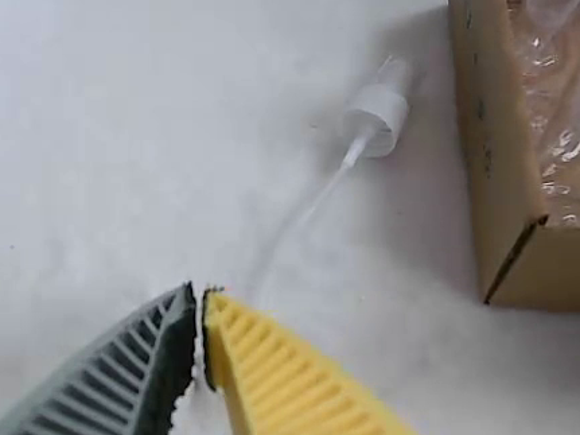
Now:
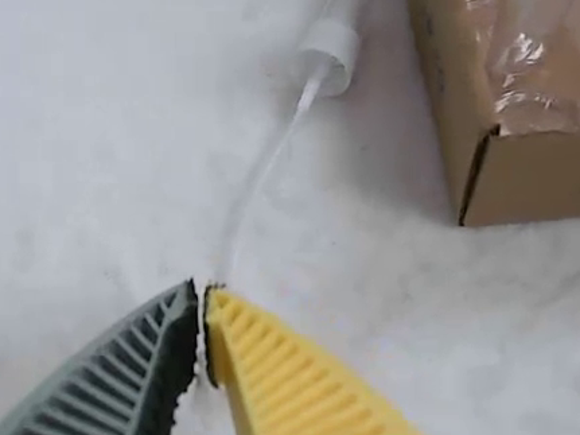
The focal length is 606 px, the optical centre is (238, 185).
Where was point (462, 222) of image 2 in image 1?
[487, 301]
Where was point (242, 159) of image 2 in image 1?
[279, 204]
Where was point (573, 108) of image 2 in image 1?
out of view
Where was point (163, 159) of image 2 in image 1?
[201, 191]
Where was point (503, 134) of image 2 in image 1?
[549, 224]
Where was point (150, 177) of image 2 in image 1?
[186, 206]
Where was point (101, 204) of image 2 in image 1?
[135, 224]
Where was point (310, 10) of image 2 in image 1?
[361, 72]
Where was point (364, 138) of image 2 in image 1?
[400, 203]
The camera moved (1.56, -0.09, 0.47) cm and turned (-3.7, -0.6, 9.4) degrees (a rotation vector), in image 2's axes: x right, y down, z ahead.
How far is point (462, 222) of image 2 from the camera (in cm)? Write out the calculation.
Same point in image 1: (487, 301)
Lens distortion: small
Without the rotation = (487, 301) rotated by (3.7, 0.6, -9.4) degrees = (505, 219)
Parallax in x = 505 - 462 = 43 px
Pixels from centre = 505 - 238 = 267 px
Depth = (focal length · move right - pixels from centre · move ahead) / parallax = (606 · 1.56 - 267 · 0.47) / 43 = (945.36 - 125.49) / 43 = 819.87 / 43 = 19.1 cm
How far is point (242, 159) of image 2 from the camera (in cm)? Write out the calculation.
Same point in image 1: (279, 204)
Lens distortion: small
Without the rotation = (279, 204) rotated by (3.7, 0.6, -9.4) degrees = (285, 158)
Parallax in x = 285 - 242 = 43 px
Pixels from centre = 285 - 238 = 47 px
Depth = (focal length · move right - pixels from centre · move ahead) / parallax = (606 · 1.56 - 47 · 0.47) / 43 = (945.36 - 22.09) / 43 = 923.27 / 43 = 21.5 cm
